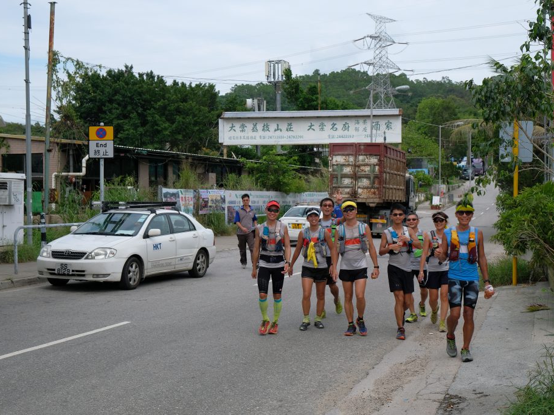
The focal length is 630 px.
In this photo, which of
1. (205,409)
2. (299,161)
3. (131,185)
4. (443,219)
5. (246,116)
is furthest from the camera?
(299,161)

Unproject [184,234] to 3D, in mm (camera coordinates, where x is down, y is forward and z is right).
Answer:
(612, 14067, -2067)

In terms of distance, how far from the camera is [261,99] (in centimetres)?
5175

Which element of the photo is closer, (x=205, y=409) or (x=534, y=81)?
(x=205, y=409)

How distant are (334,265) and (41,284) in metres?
7.22

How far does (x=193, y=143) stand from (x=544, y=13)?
46999mm

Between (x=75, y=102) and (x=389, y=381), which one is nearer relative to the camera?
(x=389, y=381)

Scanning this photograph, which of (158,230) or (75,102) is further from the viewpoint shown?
(75,102)

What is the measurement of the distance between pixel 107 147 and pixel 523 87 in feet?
39.2

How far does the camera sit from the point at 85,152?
3134cm

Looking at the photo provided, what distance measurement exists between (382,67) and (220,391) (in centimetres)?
5787

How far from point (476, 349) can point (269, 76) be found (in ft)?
153

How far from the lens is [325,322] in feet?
30.8

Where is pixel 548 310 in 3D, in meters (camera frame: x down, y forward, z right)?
(1.50, 8.99, 3.93)

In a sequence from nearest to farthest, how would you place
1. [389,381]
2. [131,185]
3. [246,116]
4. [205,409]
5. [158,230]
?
[205,409] < [389,381] < [158,230] < [131,185] < [246,116]

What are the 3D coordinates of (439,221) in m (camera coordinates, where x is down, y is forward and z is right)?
(0.19, 8.35, 2.17)

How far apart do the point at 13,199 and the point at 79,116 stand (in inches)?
1383

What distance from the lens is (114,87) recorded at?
48.4 m

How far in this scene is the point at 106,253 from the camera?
466 inches

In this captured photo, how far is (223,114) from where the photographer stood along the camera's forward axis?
42.8 metres

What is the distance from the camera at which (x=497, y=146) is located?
7.77 m

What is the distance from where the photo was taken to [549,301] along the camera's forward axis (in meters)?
9.10

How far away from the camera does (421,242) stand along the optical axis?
887 cm
